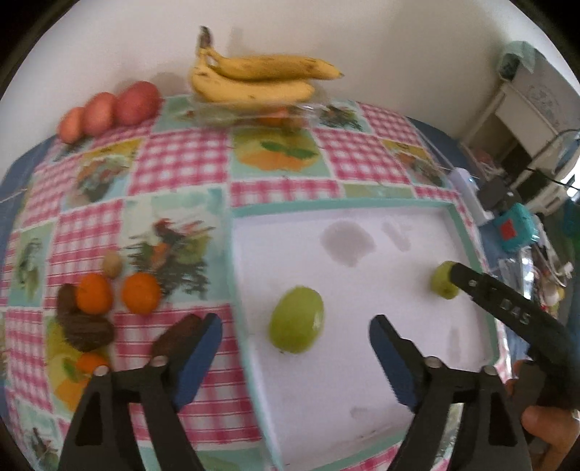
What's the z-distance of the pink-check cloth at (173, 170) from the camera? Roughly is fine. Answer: 22 centimetres
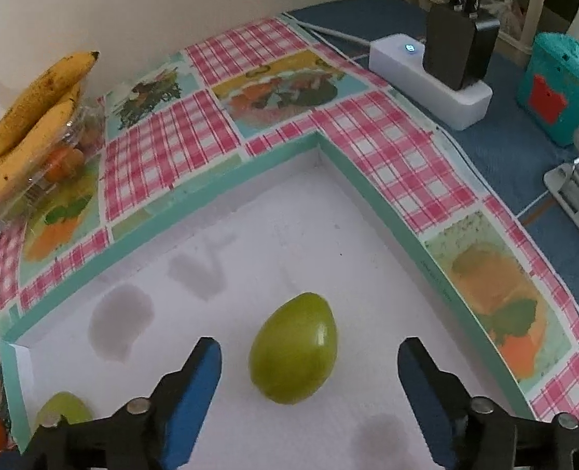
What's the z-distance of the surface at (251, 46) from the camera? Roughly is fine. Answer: 33 centimetres
